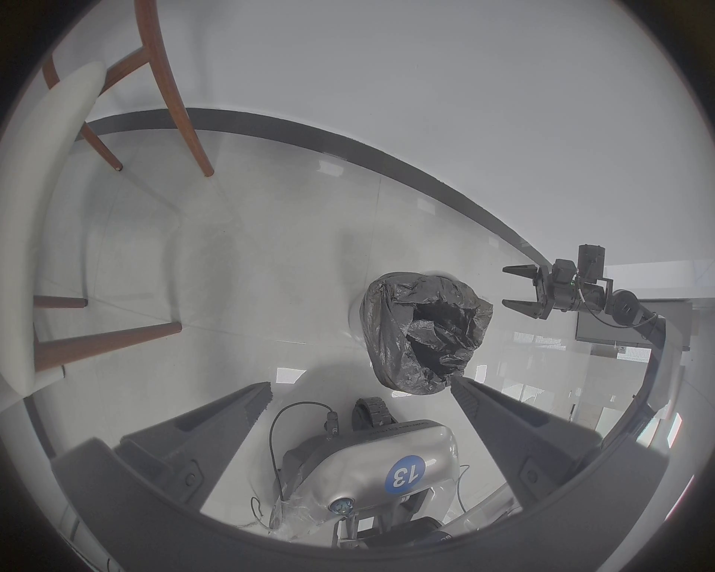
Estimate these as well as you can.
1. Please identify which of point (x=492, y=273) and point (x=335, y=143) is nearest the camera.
Point (x=335, y=143)
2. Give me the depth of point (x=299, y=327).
46.5 cm
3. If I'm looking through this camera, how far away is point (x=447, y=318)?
36.8 cm
